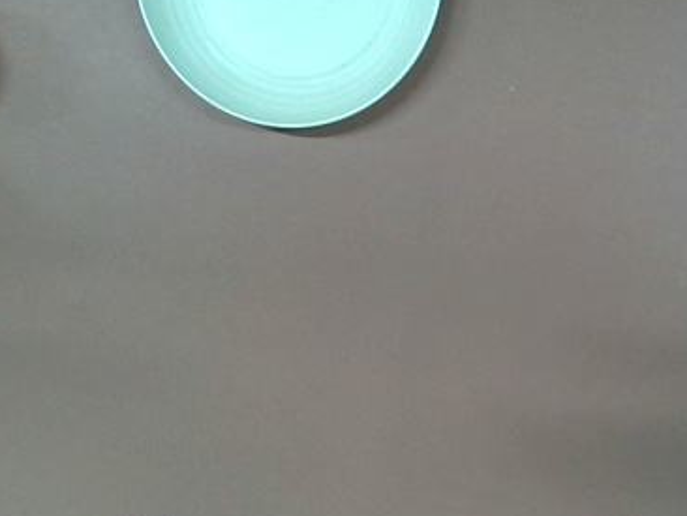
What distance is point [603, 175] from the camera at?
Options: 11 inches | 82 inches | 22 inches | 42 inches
22 inches
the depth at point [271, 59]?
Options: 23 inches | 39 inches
23 inches
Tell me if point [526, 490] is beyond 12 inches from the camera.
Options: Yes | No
Yes
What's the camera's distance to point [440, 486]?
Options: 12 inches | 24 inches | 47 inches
24 inches
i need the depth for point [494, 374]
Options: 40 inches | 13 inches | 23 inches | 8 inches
23 inches
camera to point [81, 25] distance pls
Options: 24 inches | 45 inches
24 inches
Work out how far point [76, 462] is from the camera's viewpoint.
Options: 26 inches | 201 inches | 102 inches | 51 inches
26 inches
